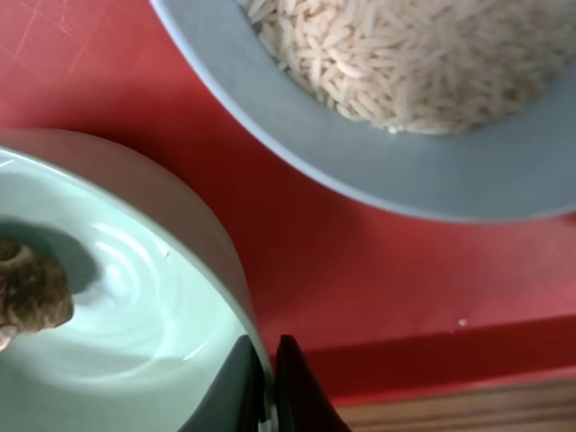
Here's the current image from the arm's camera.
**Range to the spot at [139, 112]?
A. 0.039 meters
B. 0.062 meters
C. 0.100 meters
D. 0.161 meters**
C

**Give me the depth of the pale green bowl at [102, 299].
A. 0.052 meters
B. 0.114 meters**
B

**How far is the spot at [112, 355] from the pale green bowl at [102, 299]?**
0.021 meters

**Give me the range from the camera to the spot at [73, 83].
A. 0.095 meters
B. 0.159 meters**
A

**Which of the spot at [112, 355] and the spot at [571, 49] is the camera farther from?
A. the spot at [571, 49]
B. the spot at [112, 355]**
B

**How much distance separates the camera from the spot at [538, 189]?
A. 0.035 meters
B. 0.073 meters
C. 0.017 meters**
B

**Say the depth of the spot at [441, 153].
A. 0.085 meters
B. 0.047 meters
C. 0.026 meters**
A

